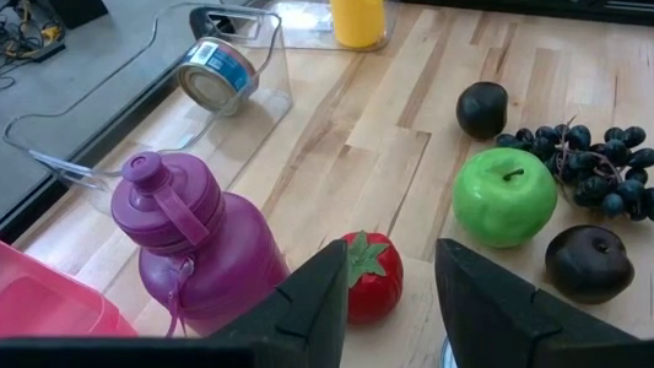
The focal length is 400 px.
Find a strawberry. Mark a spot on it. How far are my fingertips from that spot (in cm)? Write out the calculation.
Where the fingertips would meet: pixel (394, 253), depth ~ 11.0 cm
Strawberry: pixel (369, 277), depth ~ 27.3 cm
Forward = object depth - fingertip depth = 27.3 - 11.0 = 16.3 cm
Right of the fingertips ~ -0.2 cm
Down from the fingertips ~ 4.5 cm
Straight-line distance = sqrt(forward**2 + right**2 + down**2) = sqrt(16.3**2 + (-0.2)**2 + 4.5**2) = 16.9 cm
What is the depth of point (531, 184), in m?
0.29
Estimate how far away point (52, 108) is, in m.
2.07
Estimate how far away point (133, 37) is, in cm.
246.9
